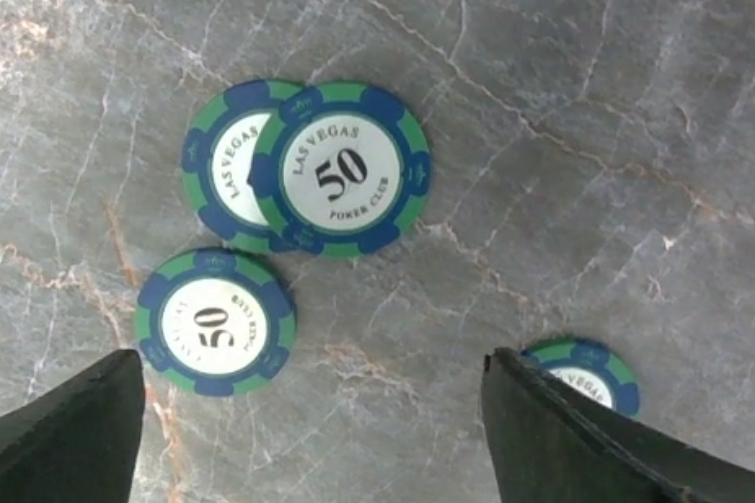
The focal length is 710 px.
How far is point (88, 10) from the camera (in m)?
0.151
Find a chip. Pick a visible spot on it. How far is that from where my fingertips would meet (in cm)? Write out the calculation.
Where the fingertips would meet: at (311, 361), depth ~ 15.0 cm
Chip: at (214, 307), depth ~ 17.4 cm
Forward = object depth - fingertip depth = 17.4 - 15.0 = 2.4 cm
Right of the fingertips ~ -2.4 cm
Down from the fingertips ~ -1.0 cm
Total distance = sqrt(forward**2 + right**2 + down**2) = sqrt(2.4**2 + (-2.4)**2 + (-1.0)**2) = 3.5 cm
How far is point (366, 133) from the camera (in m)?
0.154
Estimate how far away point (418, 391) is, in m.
0.185
